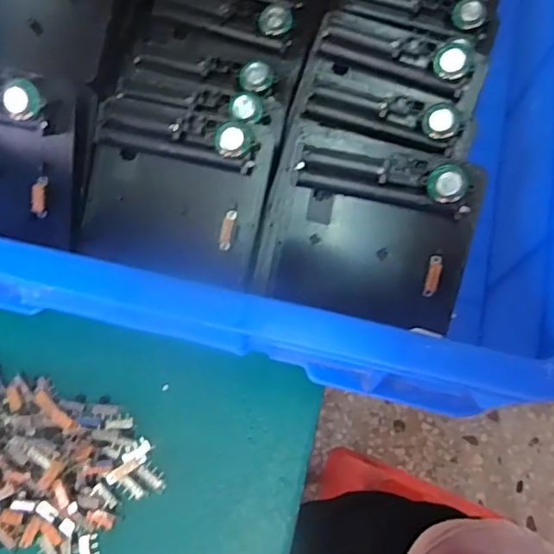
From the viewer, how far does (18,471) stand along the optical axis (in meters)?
0.327

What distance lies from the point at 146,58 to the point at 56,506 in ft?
0.943

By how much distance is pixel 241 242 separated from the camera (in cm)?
35.4

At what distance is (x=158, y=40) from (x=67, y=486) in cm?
29.6

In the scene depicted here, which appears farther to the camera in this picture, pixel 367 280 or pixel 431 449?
pixel 431 449

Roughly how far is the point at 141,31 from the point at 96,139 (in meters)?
0.095

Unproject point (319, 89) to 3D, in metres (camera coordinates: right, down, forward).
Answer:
(0.027, -0.117, 0.354)

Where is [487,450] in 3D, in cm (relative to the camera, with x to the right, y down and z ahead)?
(39.4, 32.5, 106.6)

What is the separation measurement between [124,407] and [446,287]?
0.208 metres

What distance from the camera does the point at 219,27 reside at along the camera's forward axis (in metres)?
0.390

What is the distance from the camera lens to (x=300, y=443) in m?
0.345

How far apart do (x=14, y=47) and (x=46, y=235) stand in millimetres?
122

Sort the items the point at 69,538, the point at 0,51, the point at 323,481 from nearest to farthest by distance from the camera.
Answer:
the point at 69,538, the point at 0,51, the point at 323,481

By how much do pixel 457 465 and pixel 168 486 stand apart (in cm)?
85.5

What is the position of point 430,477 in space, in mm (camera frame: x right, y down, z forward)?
(284, 371, 1052)

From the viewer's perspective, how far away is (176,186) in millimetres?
357

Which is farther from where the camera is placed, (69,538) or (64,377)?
(64,377)

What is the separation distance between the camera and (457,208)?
1.022ft

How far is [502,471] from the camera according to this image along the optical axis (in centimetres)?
105.7

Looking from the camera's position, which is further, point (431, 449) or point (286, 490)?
point (431, 449)

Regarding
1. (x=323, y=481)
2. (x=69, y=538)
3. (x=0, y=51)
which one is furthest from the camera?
(x=323, y=481)

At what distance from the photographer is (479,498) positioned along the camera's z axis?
1040mm

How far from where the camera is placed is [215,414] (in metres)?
0.354
